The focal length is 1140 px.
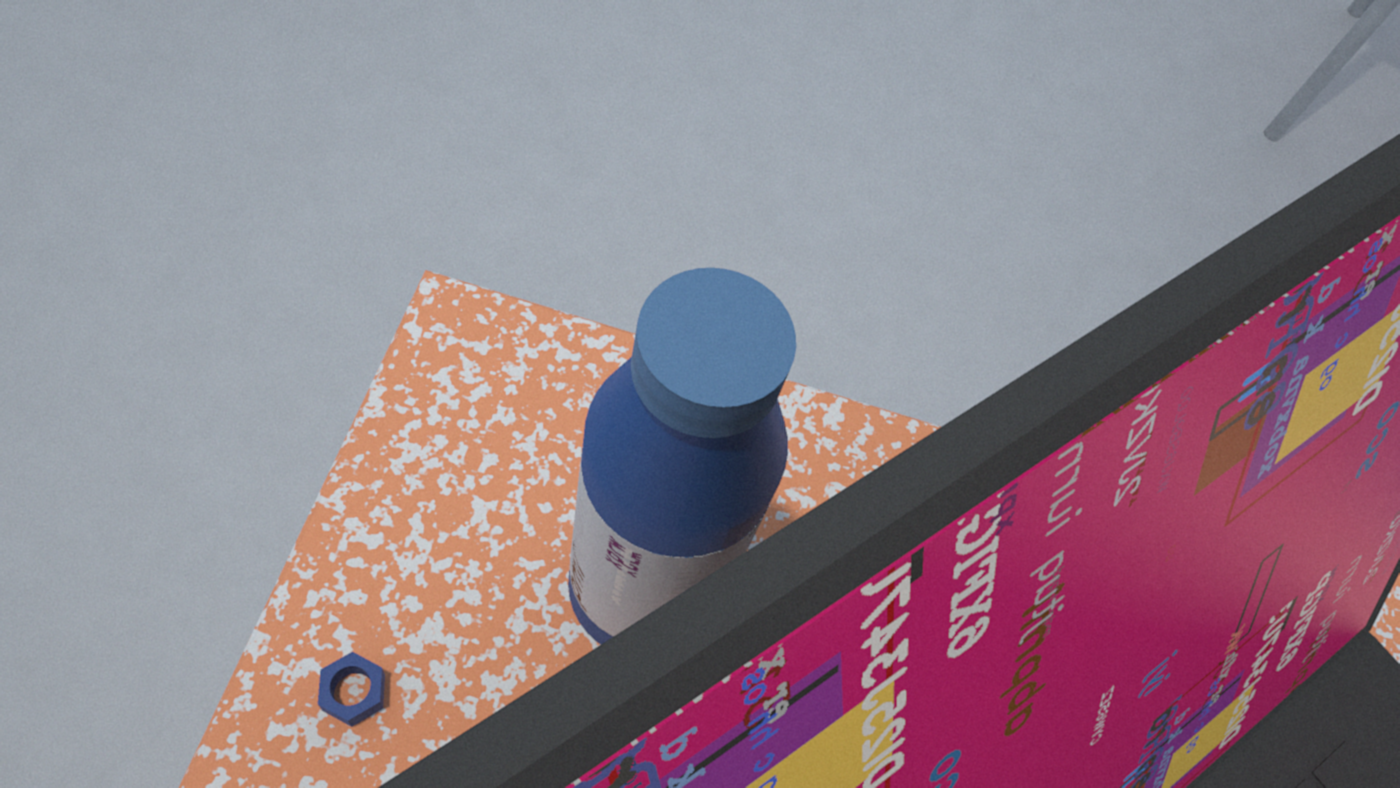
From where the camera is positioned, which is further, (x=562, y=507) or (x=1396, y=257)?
(x=562, y=507)

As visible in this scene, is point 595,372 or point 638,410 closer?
point 638,410

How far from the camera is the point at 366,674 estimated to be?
1.020ft

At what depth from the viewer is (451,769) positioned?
0.119 metres

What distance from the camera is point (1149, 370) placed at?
159mm

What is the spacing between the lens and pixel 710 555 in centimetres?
25.4

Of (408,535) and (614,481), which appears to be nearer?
(614,481)

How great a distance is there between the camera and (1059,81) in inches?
70.86

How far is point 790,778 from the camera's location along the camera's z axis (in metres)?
0.158

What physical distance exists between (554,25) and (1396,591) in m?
1.540

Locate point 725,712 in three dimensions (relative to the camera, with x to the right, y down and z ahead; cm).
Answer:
(0.3, 3.8, 13.8)

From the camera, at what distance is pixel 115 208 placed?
146.0 centimetres

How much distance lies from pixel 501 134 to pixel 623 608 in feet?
4.590

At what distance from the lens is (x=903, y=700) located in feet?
0.548

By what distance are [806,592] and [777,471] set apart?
109 mm

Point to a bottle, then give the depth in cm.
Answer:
(680,447), 22.2 cm

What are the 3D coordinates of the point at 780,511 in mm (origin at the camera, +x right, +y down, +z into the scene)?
(25, 37, 355)

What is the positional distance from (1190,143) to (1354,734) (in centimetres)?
162.8
